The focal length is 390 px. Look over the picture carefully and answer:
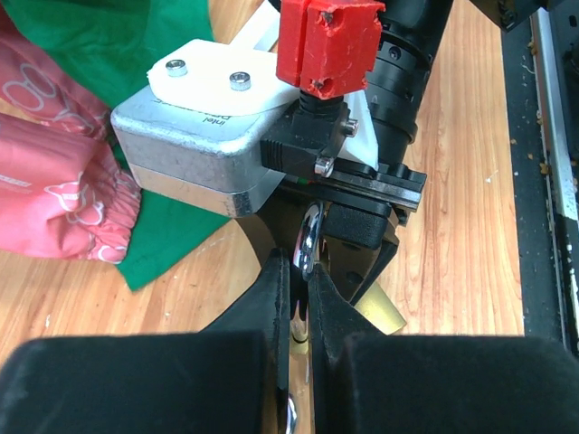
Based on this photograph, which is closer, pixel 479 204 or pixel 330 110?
pixel 330 110

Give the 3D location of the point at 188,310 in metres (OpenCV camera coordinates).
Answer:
(-0.073, 0.068, 0.285)

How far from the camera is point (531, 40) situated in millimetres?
355

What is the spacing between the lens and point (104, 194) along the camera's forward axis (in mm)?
296

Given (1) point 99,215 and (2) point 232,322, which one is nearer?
(2) point 232,322

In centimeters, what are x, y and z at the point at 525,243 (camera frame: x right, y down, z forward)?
(17.2, 1.9, 27.5)

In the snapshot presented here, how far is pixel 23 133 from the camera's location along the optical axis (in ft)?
0.73

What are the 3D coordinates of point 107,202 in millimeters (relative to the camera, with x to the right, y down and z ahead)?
(-137, -11, 299)

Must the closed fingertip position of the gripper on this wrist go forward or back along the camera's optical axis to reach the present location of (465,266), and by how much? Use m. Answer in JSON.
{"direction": "forward", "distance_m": 0.122}

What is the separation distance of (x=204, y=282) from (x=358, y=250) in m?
0.17

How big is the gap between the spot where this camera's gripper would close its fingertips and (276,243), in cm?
2.6

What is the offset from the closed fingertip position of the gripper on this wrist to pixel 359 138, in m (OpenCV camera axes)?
(0.016, -0.045, -0.023)

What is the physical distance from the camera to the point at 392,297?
10.60 inches

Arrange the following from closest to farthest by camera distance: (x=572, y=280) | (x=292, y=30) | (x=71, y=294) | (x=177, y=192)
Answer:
1. (x=292, y=30)
2. (x=177, y=192)
3. (x=572, y=280)
4. (x=71, y=294)

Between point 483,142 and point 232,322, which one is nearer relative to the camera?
point 232,322

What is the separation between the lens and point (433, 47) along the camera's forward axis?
171 mm

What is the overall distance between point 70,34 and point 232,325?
0.659ft

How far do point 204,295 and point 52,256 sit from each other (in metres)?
0.10

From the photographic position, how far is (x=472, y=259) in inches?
10.73

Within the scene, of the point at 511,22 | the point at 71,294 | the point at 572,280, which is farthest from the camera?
the point at 71,294

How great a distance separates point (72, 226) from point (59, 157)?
0.06 metres

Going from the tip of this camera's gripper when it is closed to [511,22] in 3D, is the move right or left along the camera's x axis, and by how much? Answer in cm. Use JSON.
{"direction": "right", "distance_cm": 9.4}

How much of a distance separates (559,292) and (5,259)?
1.381 ft

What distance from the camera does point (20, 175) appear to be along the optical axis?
228 millimetres

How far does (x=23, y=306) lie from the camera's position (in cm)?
30.3

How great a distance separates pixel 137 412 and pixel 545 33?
0.44 meters

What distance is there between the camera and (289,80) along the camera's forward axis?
0.08m
